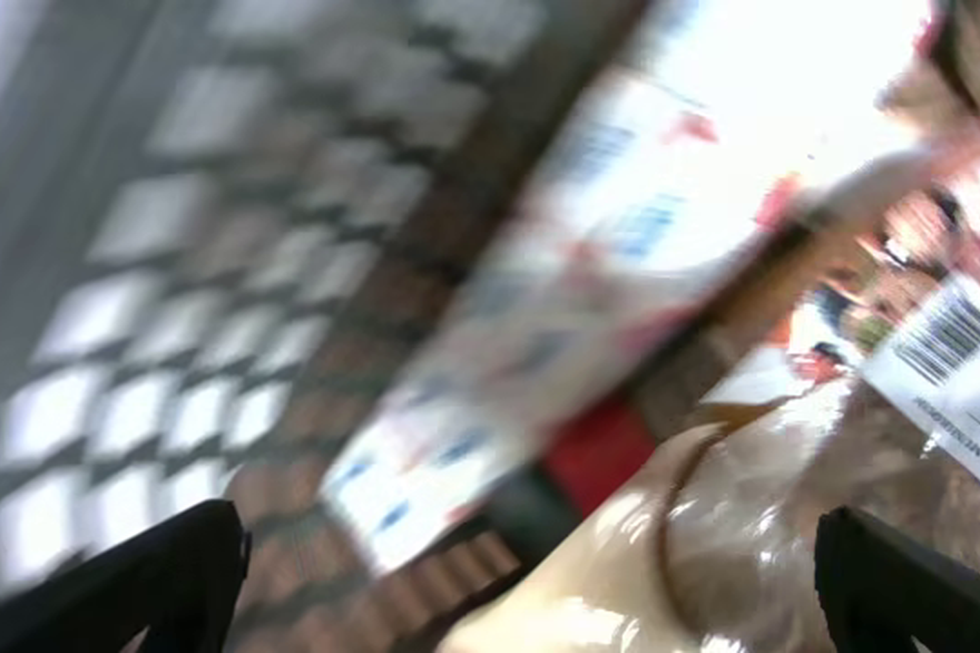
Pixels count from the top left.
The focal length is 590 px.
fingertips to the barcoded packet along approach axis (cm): 7
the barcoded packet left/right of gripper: right
